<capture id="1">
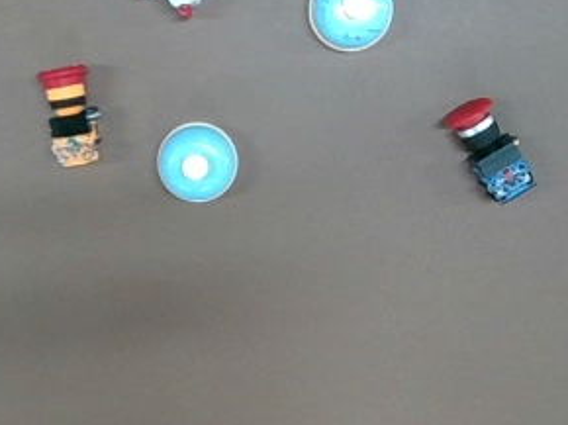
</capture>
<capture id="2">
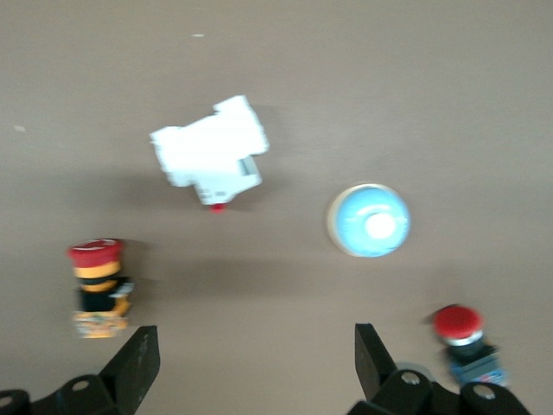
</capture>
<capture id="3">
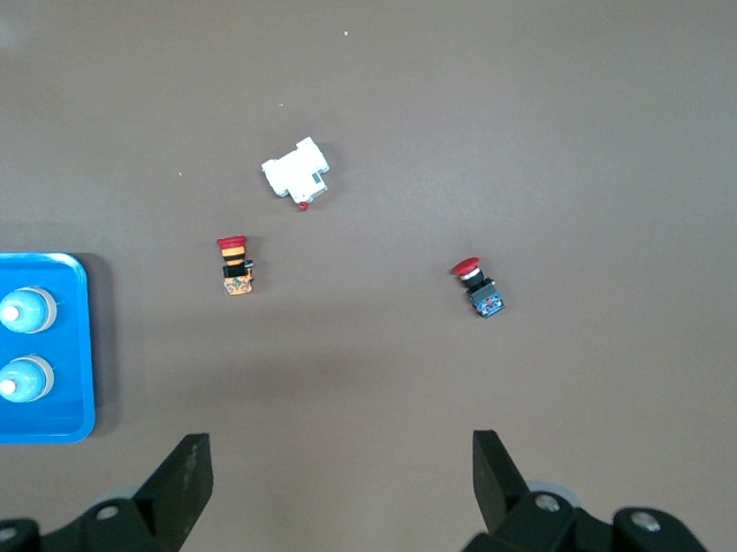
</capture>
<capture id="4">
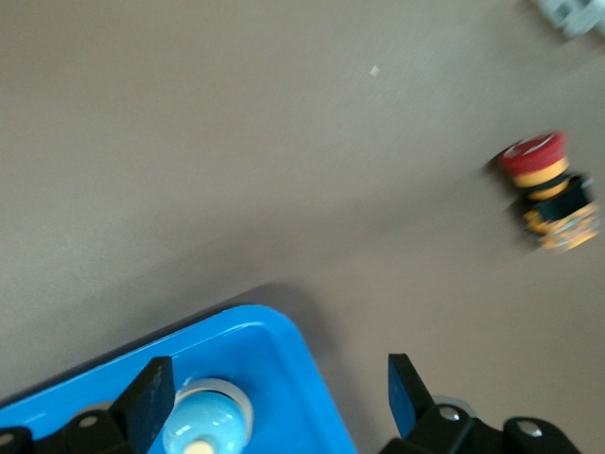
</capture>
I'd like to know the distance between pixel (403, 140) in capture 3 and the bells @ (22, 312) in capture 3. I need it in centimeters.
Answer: 55.5cm
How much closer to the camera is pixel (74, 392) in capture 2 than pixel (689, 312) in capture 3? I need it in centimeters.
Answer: 51.8cm
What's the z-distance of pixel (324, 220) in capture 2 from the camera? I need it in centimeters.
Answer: 29.7cm
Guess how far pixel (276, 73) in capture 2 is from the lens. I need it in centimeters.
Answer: 27.9cm
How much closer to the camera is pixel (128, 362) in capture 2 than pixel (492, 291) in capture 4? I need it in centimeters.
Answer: 16.2cm
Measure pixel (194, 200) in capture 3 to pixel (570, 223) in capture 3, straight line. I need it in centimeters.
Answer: 51.8cm
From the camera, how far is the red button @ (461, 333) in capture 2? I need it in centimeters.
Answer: 28.1cm
